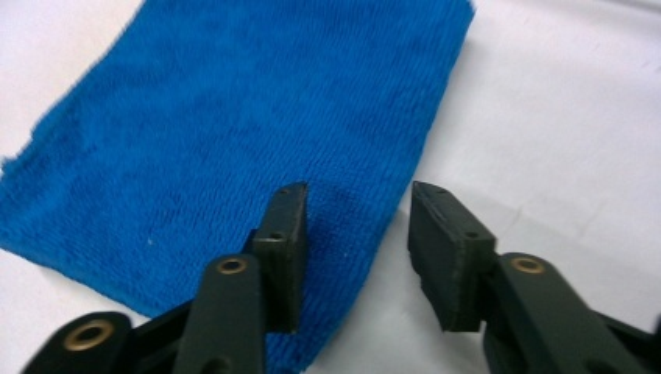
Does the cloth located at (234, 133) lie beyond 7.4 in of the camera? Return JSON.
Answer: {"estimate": false}
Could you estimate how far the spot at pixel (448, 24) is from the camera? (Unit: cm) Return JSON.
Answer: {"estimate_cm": 13.1}
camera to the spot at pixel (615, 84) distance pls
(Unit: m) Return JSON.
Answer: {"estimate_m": 0.130}
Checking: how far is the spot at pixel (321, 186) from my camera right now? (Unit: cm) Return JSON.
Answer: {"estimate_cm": 11.0}
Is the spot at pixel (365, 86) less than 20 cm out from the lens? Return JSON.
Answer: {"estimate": true}
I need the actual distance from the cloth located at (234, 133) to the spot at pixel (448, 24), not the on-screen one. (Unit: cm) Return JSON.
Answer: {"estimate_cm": 9.4}
